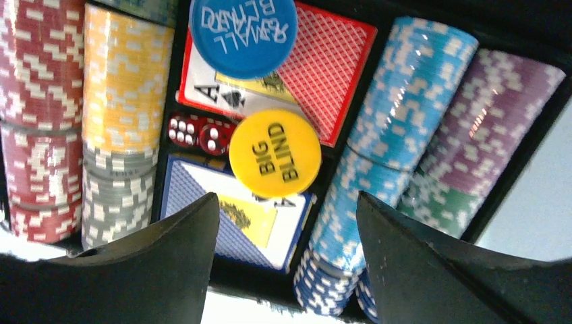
Check whether the blue-and-white poker chip seen at <243, 30> sits less than 40 millimetres away from the jaw tips. Write 1 for yes and 0 for no.
0
